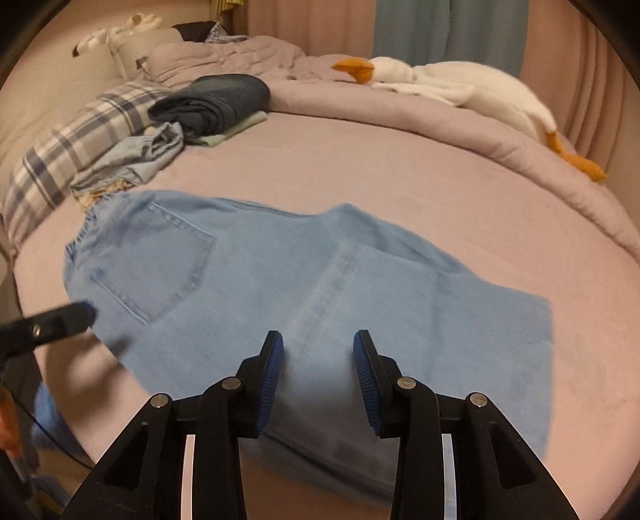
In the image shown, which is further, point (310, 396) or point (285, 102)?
point (285, 102)

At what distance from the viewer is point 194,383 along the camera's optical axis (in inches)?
4.87

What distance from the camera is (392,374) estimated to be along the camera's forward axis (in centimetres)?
8.2

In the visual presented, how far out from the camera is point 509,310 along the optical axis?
0.510ft

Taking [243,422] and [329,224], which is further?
[329,224]

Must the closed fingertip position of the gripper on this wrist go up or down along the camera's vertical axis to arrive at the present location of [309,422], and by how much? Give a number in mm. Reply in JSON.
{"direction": "down", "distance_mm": 45}

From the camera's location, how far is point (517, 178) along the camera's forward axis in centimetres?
32.7

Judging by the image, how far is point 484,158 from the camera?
36.6 centimetres

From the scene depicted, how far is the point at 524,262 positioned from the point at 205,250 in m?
0.32

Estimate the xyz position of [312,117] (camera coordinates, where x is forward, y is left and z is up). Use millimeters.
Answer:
(451, 15, 329)

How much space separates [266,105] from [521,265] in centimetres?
56.0

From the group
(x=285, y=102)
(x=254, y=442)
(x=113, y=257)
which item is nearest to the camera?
(x=254, y=442)

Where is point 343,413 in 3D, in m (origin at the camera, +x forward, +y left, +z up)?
(0.118, -0.013, -0.077)

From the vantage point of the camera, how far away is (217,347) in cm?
14.0

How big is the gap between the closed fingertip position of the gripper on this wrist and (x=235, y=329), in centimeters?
5.9

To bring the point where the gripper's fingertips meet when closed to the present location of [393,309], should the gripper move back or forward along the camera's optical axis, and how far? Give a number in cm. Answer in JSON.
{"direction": "forward", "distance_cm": 2.8}

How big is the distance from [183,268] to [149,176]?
0.795 feet

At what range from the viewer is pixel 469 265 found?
0.635ft

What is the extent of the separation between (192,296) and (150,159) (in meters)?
0.29

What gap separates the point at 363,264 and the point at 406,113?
1.283ft

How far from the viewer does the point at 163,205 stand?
0.630 ft

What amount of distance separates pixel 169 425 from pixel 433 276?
0.18 metres

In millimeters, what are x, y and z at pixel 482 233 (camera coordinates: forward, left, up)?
(224, -179, 42)

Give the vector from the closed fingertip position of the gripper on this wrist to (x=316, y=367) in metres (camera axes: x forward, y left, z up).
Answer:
(0.006, 0.003, -0.019)

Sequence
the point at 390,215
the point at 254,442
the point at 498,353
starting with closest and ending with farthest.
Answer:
the point at 254,442, the point at 498,353, the point at 390,215

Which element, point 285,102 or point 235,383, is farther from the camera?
point 285,102

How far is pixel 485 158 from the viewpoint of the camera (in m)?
0.37
